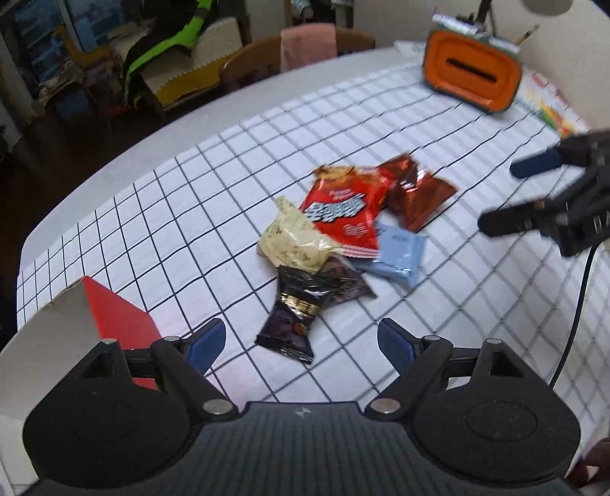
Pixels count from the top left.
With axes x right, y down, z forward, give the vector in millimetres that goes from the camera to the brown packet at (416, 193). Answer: (114, -61, 265)
